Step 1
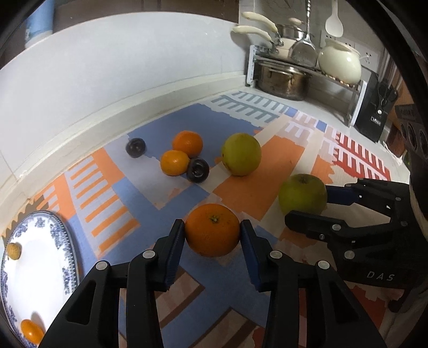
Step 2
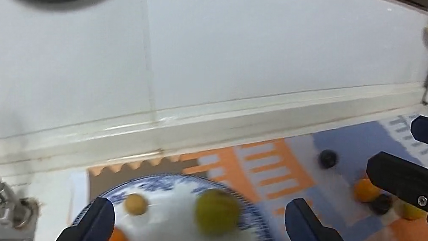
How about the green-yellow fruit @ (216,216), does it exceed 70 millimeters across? nope
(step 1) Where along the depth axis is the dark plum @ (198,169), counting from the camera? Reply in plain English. Measured from the camera, the dark plum @ (198,169) is 179 millimeters away.
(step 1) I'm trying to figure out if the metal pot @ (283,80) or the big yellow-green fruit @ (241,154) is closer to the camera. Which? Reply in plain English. Between the big yellow-green fruit @ (241,154) and the metal pot @ (283,80), the nearer to the camera turns out to be the big yellow-green fruit.
